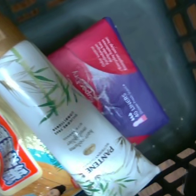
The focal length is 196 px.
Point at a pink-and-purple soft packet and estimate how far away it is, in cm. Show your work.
Location: (118, 84)
Edge pixels: (77, 36), (147, 137)
Apparent span = √((147 - 77)² + (137 - 36)²) = 123 px
True span ≈ 12.8 cm
Distance = focal length · true span / apparent span = 196 · 12.8 / 123 = 20.4 cm
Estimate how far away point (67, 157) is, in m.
0.168
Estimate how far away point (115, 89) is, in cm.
19.6
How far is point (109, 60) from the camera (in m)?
0.192
